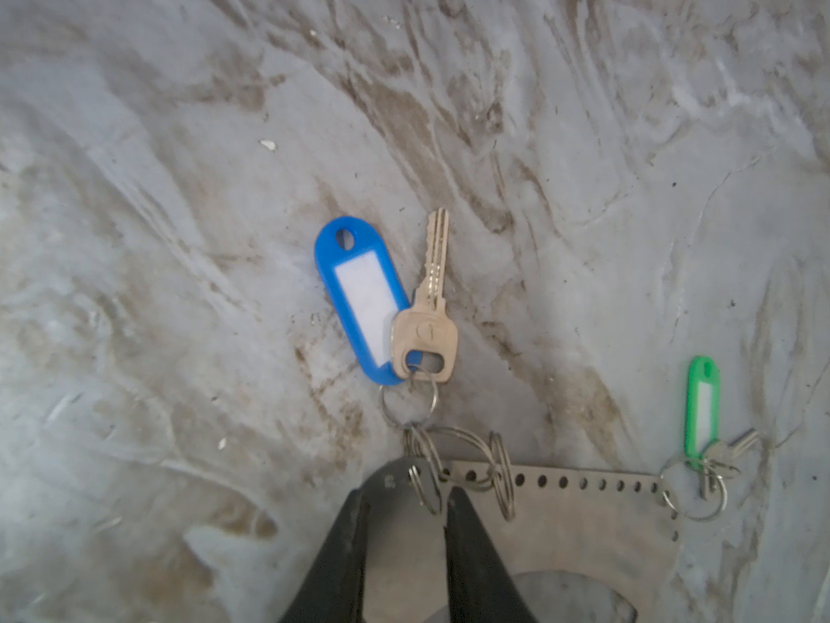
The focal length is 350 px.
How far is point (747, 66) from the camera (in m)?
0.201
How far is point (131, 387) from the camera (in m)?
0.084
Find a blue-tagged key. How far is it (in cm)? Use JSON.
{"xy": [354, 263], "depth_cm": 10.2}
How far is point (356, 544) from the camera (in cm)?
7.5
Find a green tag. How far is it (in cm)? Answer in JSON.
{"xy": [705, 373], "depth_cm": 16.6}
